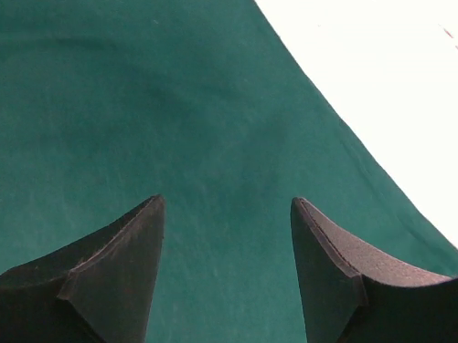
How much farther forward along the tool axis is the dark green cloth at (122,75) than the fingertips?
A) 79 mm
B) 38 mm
A) 79 mm
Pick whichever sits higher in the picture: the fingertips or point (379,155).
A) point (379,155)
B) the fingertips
A) point (379,155)
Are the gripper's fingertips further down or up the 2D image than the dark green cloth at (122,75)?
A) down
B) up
A) down
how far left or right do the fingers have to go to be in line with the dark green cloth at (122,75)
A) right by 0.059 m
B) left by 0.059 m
B) left by 0.059 m
